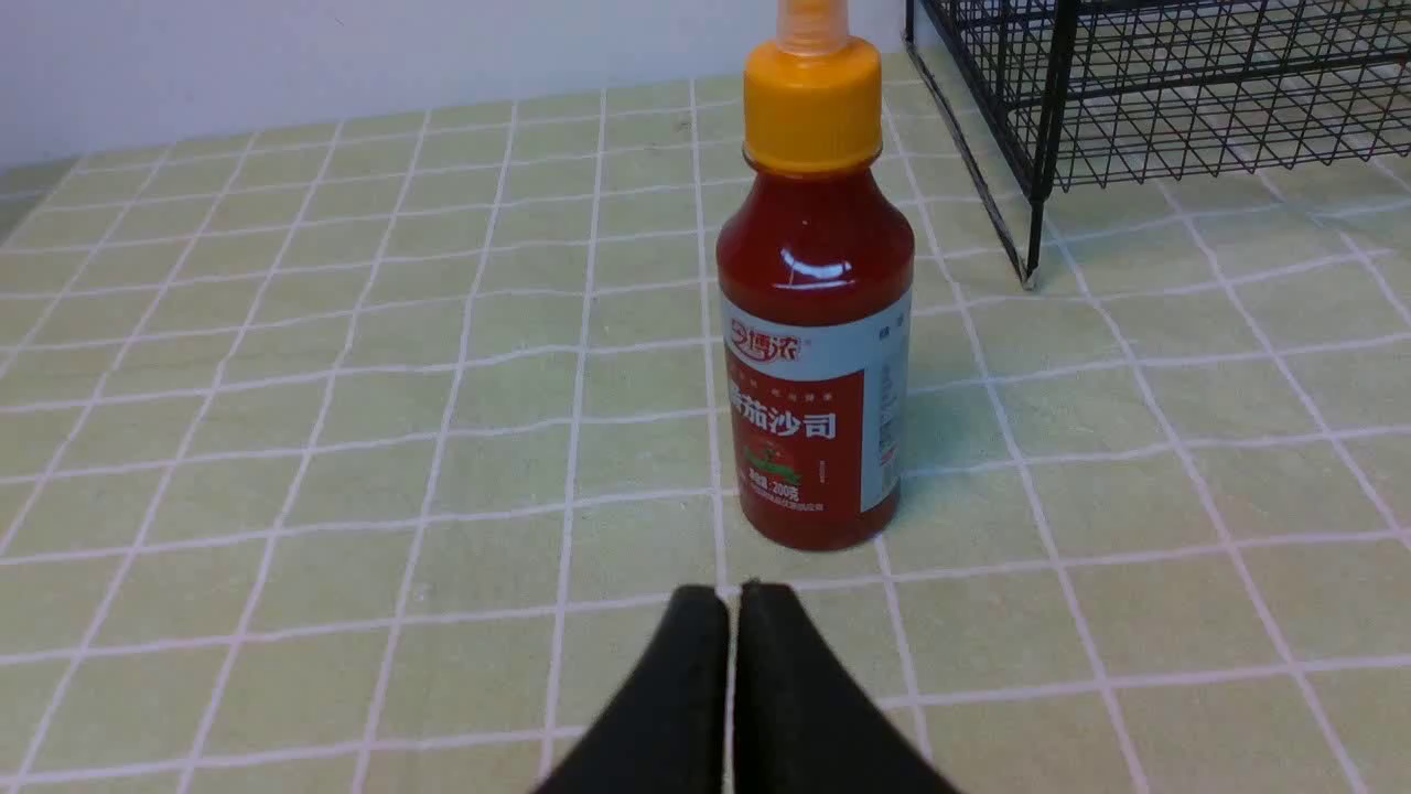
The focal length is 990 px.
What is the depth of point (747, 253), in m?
0.240
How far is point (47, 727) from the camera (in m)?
0.276
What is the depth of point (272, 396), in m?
0.376
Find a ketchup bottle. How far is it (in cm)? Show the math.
Pixel: (816, 249)
Opposite edges: (719, 275), (911, 275)
Size in pixels = 911 − 719 = 192 px
Real size ≈ 4.7 cm
Distance from the camera = focal length × real size / size in pixels = 990 × 4.7 / 192 = 24.2 cm
